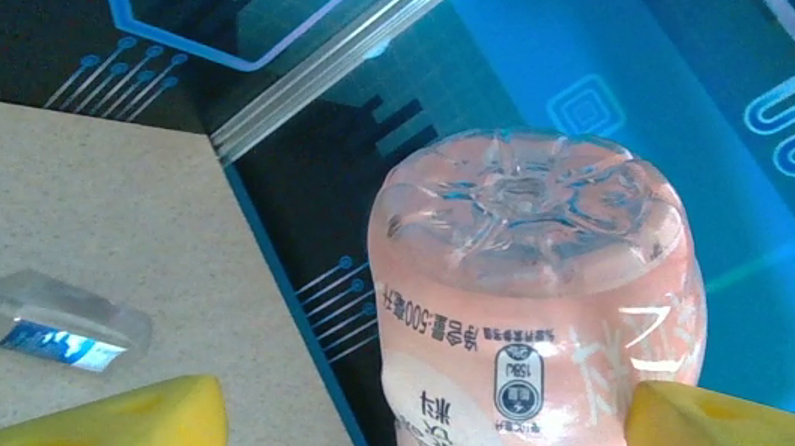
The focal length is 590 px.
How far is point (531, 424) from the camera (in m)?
0.09
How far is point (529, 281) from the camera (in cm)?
9.1
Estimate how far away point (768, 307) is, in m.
0.62
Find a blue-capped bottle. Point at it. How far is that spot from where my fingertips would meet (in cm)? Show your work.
Where the fingertips would meet: at (425, 409), depth ≈ 9.3 cm
Blue-capped bottle: at (32, 314), depth ≈ 45.3 cm
Forward = object depth - fingertip depth = 45.3 - 9.3 = 36.0 cm
Right of the fingertips ≈ -30.3 cm
Down from the fingertips ≈ 6.0 cm
Distance = sqrt(forward^2 + right^2 + down^2) = sqrt(36.0^2 + (-30.3)^2 + 6.0^2) = 47.4 cm
